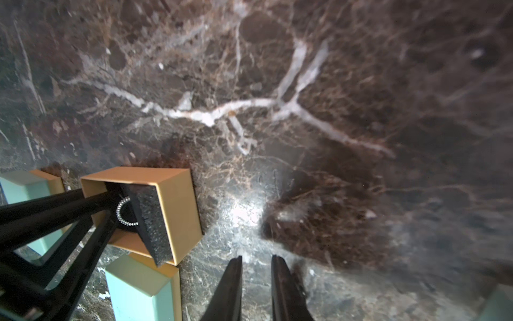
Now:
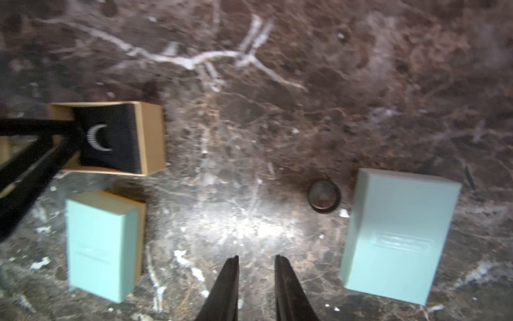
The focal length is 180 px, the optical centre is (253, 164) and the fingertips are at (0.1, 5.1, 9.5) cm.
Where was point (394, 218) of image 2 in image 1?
out of view
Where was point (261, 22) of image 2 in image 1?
[308, 50]
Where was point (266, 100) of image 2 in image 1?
[320, 167]
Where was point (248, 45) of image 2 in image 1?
[289, 87]
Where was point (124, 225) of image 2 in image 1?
[157, 305]
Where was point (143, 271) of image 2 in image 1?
out of view
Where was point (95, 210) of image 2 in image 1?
[131, 286]
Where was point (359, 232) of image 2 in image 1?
out of view
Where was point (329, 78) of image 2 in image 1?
[441, 134]
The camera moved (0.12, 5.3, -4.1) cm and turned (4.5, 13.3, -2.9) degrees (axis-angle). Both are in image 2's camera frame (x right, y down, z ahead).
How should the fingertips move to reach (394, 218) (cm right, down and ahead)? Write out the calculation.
In image 1: out of view, so can't triangulate
Estimated depth ≈ 11.4 cm
Right of the camera ≈ 8.9 cm
Down from the camera ≈ 3.2 cm
Offset = (right, down, depth) − fingertips = (8.9, 3.2, 11.4) − (0.1, 5.1, 9.5) = (8.8, -1.9, 1.9) cm
Between the fingers? no
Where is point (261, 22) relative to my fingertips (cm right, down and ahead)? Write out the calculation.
In image 1: (308, 50)
Lens distortion: small, but non-square pixels can throw off triangulation
Estimated depth ≈ 12.3 cm
Right of the camera ≈ 0.5 cm
Down from the camera ≈ -9.1 cm
Offset = (right, down, depth) − fingertips = (0.5, -9.1, 12.3) − (0.1, 5.1, 9.5) = (0.4, -14.2, 2.8) cm
Between the fingers? no
